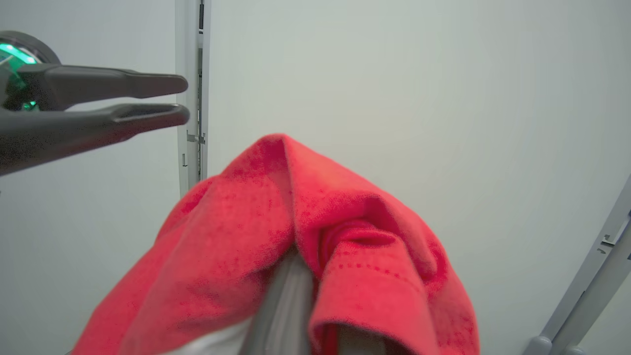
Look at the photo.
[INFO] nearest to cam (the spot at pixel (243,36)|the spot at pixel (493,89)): The spot at pixel (493,89).
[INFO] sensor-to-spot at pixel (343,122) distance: 56.9 centimetres.
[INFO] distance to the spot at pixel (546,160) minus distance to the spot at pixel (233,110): -22.4 centimetres.
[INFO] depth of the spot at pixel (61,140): 11.3 centimetres.
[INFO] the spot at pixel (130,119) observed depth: 12.9 centimetres.
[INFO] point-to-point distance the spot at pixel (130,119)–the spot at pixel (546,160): 63.2 centimetres.
